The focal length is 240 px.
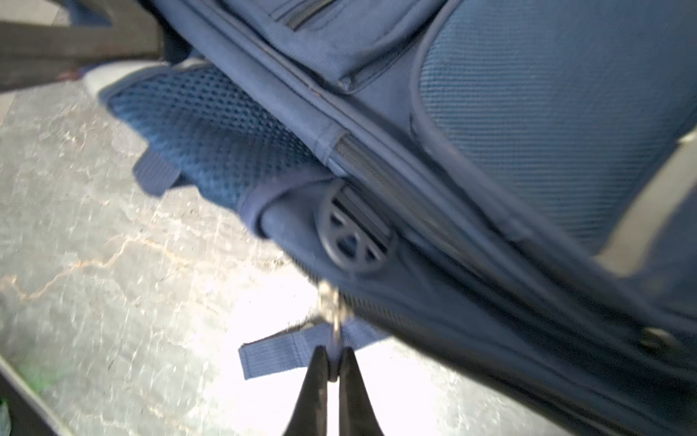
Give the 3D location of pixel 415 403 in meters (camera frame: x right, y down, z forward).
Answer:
(0.058, 0.124, 0.175)

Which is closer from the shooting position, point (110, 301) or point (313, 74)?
point (313, 74)

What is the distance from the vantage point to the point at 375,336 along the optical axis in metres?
0.177

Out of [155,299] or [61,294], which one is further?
[61,294]

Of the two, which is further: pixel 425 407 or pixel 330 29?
pixel 425 407

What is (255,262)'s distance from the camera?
0.710ft

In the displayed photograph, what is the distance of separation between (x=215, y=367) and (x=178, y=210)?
5.56 inches

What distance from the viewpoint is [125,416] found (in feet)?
0.736

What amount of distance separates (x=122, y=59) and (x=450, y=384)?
24.4 cm

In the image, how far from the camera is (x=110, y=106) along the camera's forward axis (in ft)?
0.286

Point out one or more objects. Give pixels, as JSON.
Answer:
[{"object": "round strap buckle", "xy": [355, 231]}]

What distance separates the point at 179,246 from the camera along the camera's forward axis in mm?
236

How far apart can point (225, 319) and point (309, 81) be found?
198mm

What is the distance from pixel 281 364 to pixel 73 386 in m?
0.227

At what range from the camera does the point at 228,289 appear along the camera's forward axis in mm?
218

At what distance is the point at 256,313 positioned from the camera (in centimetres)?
21.0

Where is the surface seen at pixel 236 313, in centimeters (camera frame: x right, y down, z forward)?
(-8.6, 7.8, 21.4)

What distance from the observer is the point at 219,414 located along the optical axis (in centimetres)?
20.5
